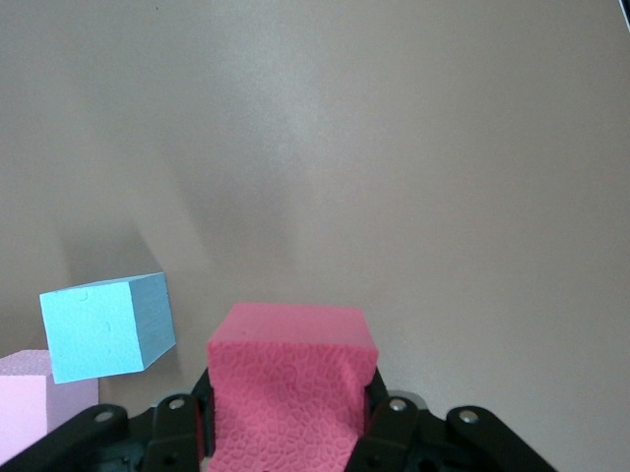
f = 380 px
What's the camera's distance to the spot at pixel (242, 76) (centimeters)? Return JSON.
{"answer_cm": 30}

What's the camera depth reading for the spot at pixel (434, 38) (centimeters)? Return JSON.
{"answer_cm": 30}

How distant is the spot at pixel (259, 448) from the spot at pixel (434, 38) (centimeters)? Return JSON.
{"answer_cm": 31}

